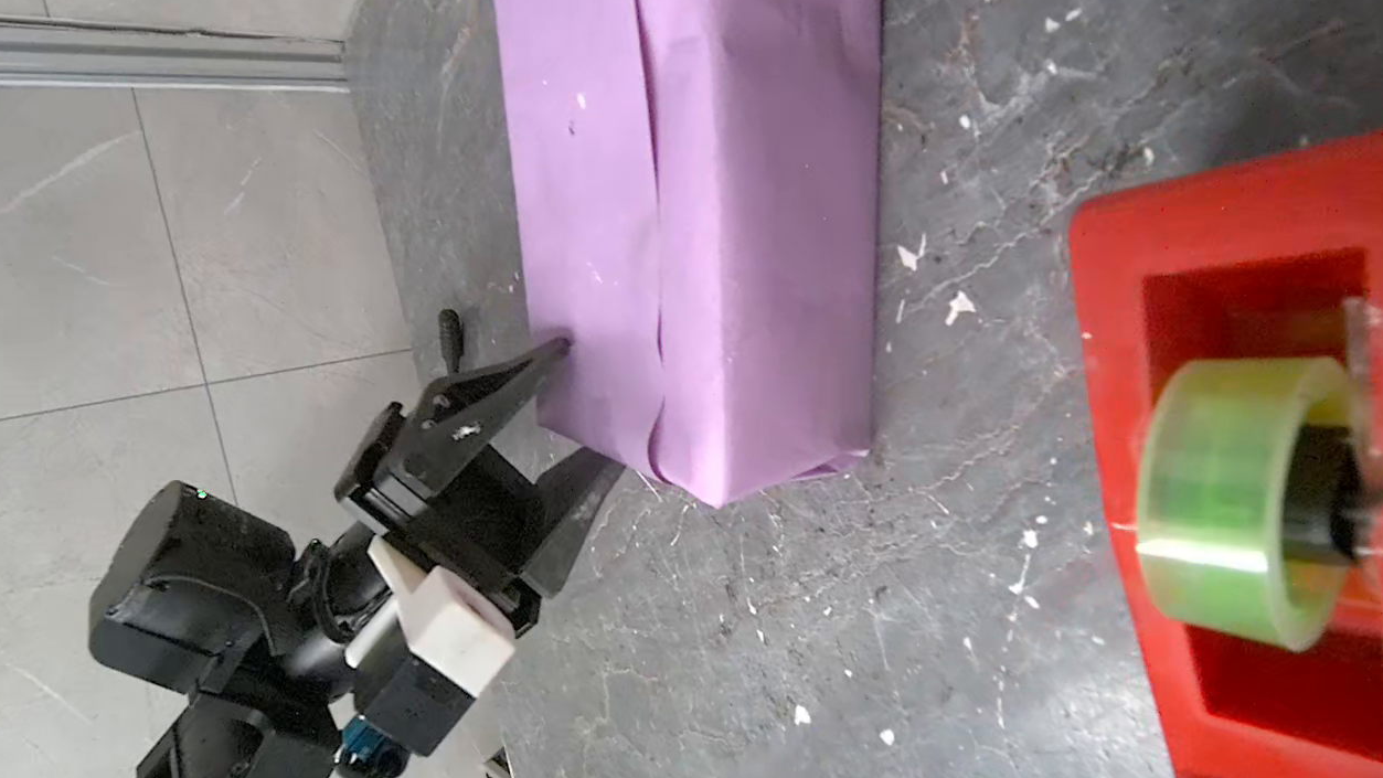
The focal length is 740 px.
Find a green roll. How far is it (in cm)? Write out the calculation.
Position in the image: (1237, 509)
Edge pixels: (1238, 635), (1248, 360)
Apparent span = sqrt((1248 - 1238)^2 + (635 - 360)^2) = 275 px
Physical span ≈ 4.5 cm
Distance from the camera = focal length * physical span / apparent span = 740 * 4.5 / 275 = 12.1 cm
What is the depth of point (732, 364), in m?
0.227
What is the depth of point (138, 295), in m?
0.688
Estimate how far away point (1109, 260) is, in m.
0.137
